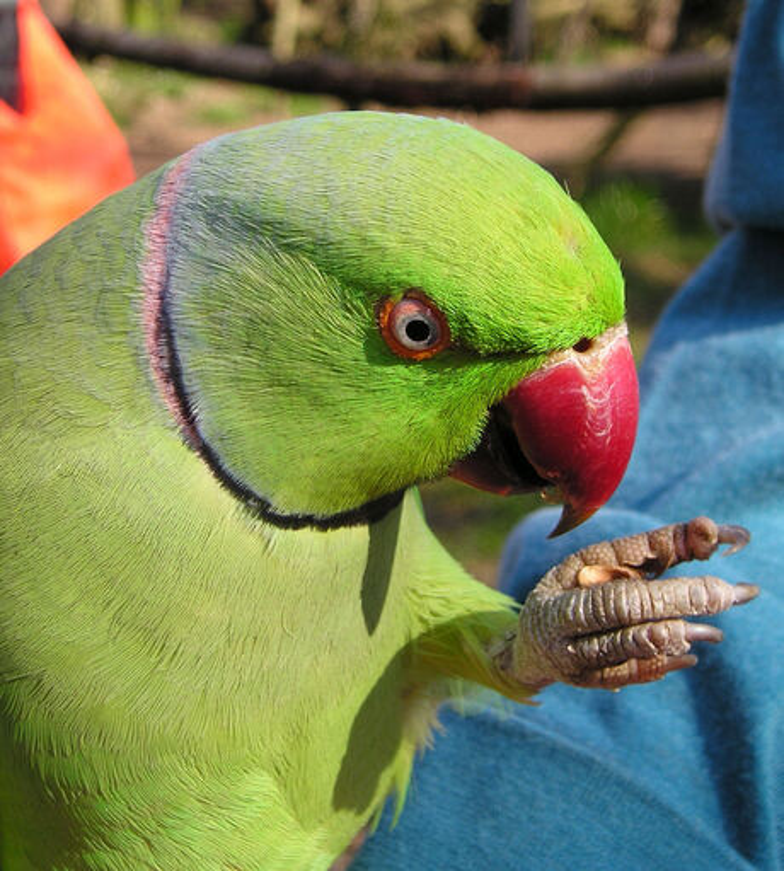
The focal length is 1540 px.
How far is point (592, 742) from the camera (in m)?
0.503
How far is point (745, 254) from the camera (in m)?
0.615
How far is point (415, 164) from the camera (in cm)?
37.9
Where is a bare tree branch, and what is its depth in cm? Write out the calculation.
Position in the image: (421, 74)
Edge pixels: (63, 38), (723, 89)
Apparent size = sqrt((723 - 63)^2 + (89 - 38)^2) = 662 px
Real size ≈ 55.0 cm
Depth = focal length * real size / apparent size = 1540 * 55.0 / 662 = 127.9 cm
